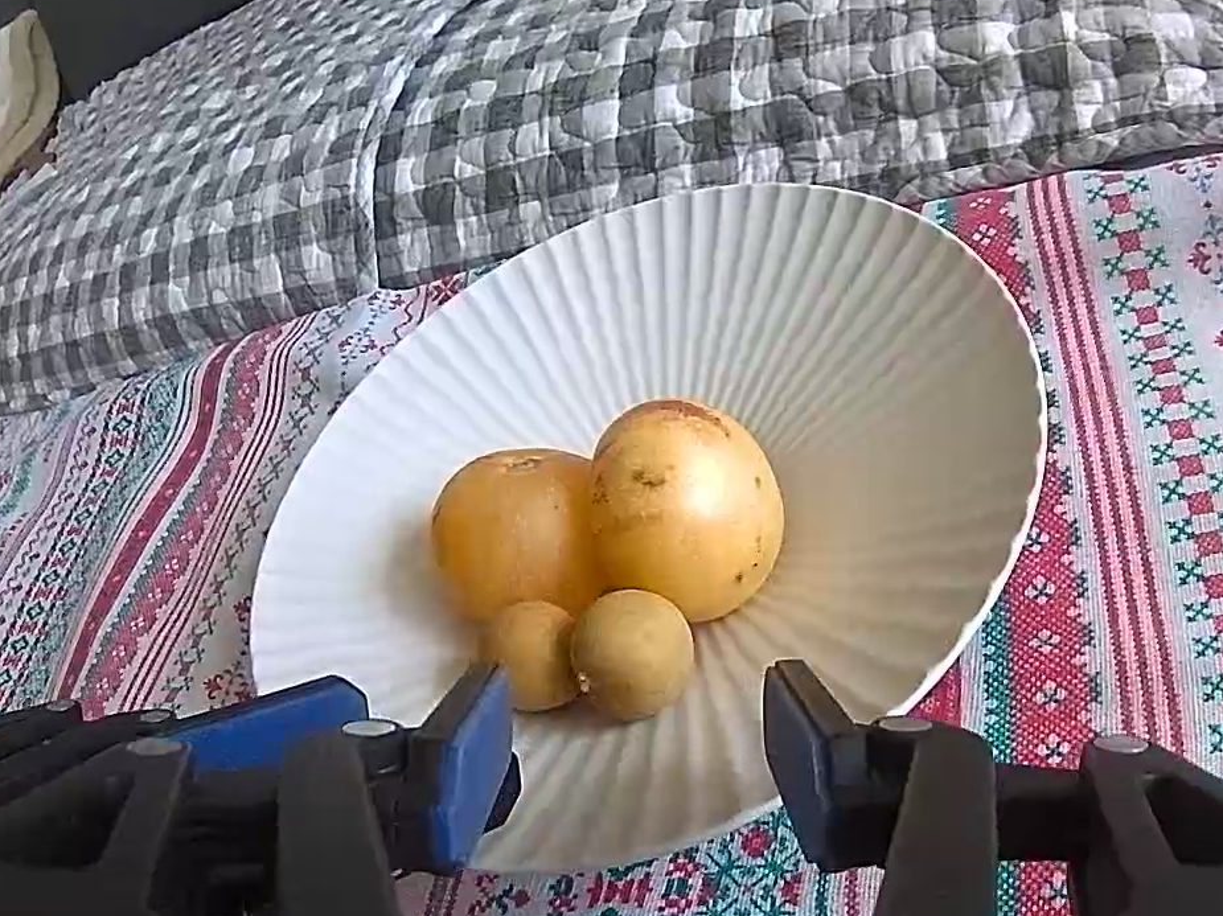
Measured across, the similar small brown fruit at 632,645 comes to 1.0 inches.
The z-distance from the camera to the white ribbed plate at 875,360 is 9.7 inches.
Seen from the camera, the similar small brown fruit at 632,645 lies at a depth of 7.9 inches.
